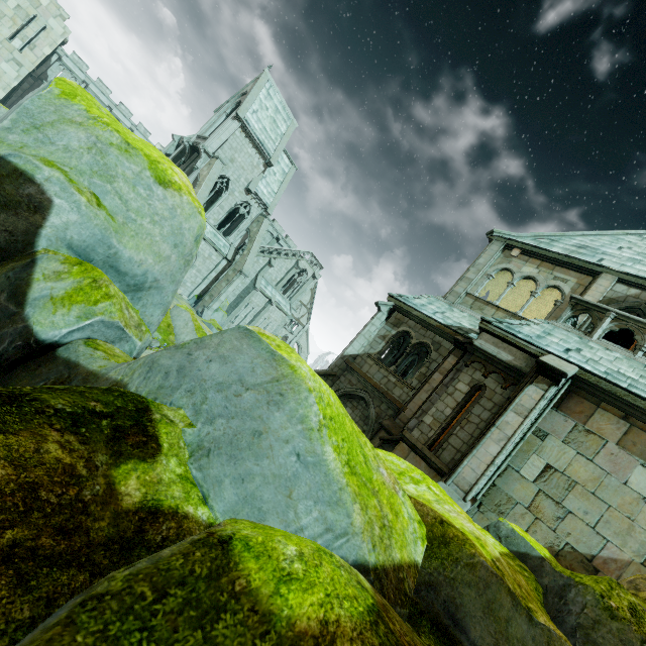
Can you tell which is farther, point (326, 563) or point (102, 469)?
point (102, 469)

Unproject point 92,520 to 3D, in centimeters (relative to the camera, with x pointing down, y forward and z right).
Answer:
(76, 124, -89)

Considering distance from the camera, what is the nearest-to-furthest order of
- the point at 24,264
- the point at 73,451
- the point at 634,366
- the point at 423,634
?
the point at 73,451 → the point at 423,634 → the point at 24,264 → the point at 634,366

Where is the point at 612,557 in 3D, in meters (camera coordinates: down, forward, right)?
(4.86, 6.70, 5.99)

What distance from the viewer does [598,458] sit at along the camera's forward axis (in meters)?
7.53

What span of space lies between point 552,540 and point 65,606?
9.67 meters

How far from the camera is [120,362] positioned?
272 centimetres

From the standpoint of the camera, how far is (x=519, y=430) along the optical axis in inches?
309

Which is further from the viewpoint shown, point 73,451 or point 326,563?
point 73,451

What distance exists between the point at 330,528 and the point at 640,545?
28.8 feet

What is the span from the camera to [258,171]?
31.8 m

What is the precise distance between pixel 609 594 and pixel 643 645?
472 mm

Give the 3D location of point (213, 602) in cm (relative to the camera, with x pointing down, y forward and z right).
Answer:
(65, 75, -26)

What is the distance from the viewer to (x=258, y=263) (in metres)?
37.4

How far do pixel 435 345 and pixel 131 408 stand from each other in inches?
493

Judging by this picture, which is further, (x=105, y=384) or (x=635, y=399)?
(x=635, y=399)

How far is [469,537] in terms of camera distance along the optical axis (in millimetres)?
3006

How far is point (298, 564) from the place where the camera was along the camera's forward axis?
935mm

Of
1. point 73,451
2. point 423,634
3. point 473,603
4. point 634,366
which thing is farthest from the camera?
point 634,366

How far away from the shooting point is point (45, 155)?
10.1ft

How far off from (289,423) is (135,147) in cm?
365

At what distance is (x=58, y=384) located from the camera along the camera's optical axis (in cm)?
246

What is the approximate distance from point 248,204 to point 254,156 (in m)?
4.40
